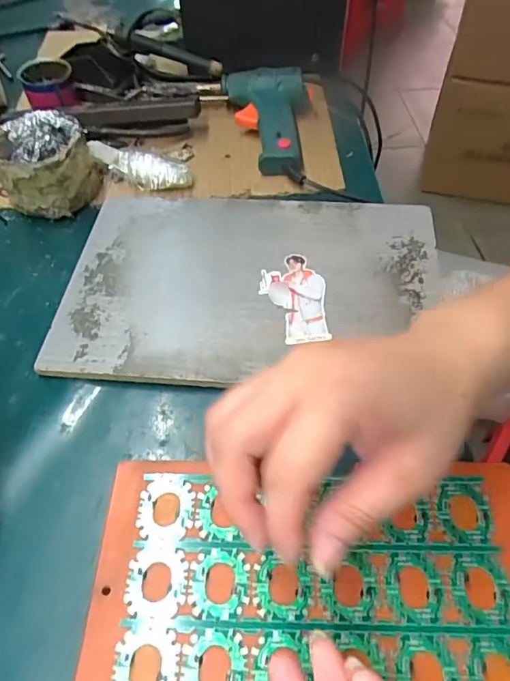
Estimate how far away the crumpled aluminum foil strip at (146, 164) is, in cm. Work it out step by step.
Edge pixels: (92, 155), (193, 178)
True size ≈ 10.0 cm
Size in the image = √((193 − 92)² + (178 − 155)²) = 104 px
Focal length ≈ 510 px
Depth = focal length × true size ÷ size in the image = 510 × 10.0 ÷ 104 = 49.0 cm
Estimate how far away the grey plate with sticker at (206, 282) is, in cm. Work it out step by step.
Edge pixels: (65, 289), (433, 299)
True size ≈ 30.1 cm
Size in the image = √((433 − 65)² + (299 − 289)²) = 368 px
Depth = focal length × true size ÷ size in the image = 510 × 30.1 ÷ 368 = 41.7 cm
